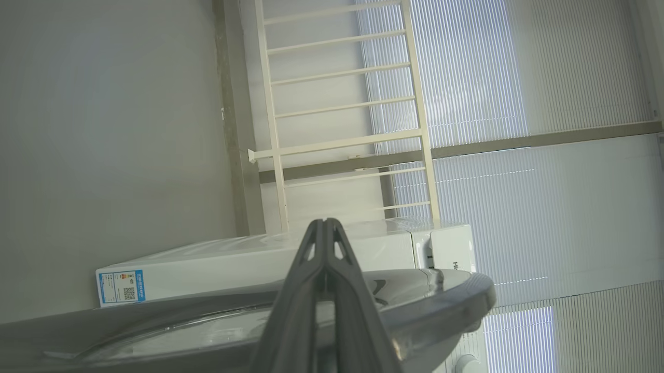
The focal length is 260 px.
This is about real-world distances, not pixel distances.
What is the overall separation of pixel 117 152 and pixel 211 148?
17.28 inches

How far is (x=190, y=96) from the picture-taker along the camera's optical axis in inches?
38.41

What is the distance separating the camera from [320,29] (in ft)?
4.274

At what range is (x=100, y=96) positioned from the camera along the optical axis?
2.004 ft

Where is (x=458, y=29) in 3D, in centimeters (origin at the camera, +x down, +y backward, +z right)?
(-79.3, -128.5, 68.0)

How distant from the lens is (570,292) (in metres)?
1.231

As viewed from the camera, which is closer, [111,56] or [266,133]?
[111,56]

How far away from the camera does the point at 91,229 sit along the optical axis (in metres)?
0.547

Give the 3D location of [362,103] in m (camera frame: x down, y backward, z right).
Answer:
(-0.394, -1.276, 0.172)

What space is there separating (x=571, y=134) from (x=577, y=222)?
0.446 m

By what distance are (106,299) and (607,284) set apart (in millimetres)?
2043

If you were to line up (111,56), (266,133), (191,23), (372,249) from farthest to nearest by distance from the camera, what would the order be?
(266,133) > (191,23) > (111,56) > (372,249)

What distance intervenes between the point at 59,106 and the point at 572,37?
6.819 feet

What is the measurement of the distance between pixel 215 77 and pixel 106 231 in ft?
2.799

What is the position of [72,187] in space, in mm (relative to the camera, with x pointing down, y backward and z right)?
(12, -518, -538)

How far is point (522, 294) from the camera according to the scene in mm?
1247

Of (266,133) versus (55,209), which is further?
(266,133)

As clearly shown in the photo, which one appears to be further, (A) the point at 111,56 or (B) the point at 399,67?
(B) the point at 399,67

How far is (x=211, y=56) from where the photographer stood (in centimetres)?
117.2

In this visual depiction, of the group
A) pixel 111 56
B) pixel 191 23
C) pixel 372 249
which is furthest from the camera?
pixel 191 23

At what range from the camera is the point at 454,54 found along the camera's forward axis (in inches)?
50.62

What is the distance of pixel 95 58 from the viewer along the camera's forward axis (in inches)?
23.87

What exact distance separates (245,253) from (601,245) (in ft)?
5.664
